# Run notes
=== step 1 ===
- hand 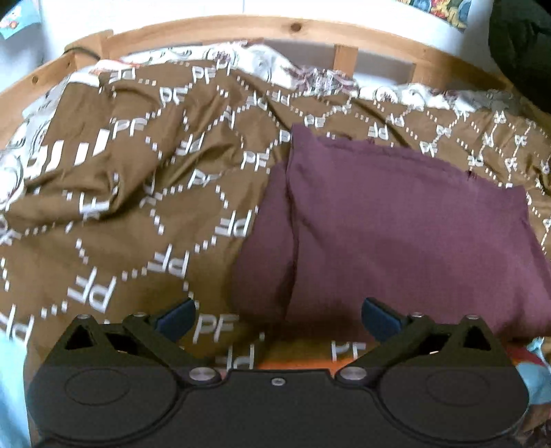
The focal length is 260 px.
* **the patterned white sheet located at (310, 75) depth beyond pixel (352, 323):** 9 in
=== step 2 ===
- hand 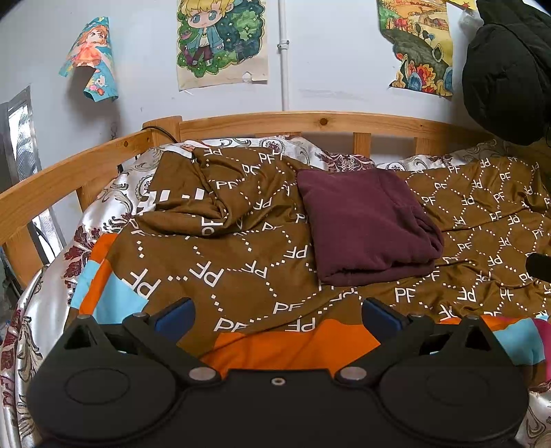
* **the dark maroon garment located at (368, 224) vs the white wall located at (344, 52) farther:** the white wall
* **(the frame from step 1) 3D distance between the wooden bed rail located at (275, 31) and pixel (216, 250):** 17 in
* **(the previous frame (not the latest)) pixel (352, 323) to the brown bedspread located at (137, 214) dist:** 8 in
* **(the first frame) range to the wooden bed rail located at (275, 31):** 15 in
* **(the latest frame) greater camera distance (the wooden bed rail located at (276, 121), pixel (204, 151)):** the wooden bed rail located at (276, 121)
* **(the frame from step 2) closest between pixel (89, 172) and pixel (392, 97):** pixel (89, 172)
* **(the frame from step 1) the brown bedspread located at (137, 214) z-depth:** 8 in
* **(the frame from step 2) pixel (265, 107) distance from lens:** 26 in
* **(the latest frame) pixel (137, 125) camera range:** 26 in
